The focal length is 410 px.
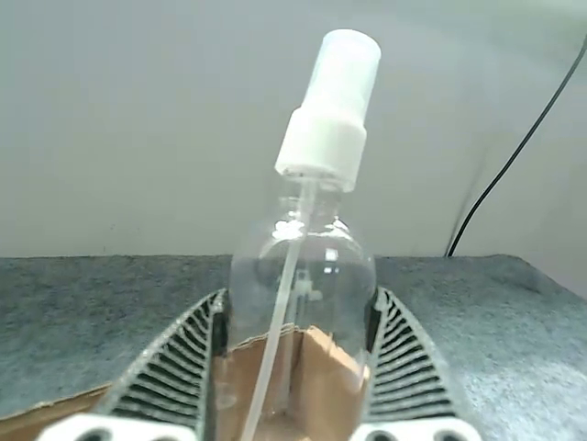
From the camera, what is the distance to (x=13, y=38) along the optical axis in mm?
244

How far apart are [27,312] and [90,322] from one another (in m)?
0.034

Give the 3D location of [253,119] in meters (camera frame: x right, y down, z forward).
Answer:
(-0.039, -0.076, 0.313)

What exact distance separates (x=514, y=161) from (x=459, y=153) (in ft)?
0.237

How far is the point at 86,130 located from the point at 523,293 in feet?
1.219

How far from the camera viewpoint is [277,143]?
32.6 centimetres

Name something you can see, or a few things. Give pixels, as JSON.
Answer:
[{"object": "capped bottle", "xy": [303, 275]}]

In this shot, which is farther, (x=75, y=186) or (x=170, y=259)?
(x=170, y=259)

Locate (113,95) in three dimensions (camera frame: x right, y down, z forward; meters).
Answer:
(-0.126, -0.083, 0.274)

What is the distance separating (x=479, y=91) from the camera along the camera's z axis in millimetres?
379

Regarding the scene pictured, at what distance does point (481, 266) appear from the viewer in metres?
0.414

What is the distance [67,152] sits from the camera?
274 millimetres

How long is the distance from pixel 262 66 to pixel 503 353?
25.6cm

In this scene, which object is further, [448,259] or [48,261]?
[448,259]

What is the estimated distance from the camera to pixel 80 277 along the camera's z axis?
0.268 m

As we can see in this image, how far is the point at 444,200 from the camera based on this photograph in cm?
40.8

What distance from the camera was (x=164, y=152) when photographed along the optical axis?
297mm
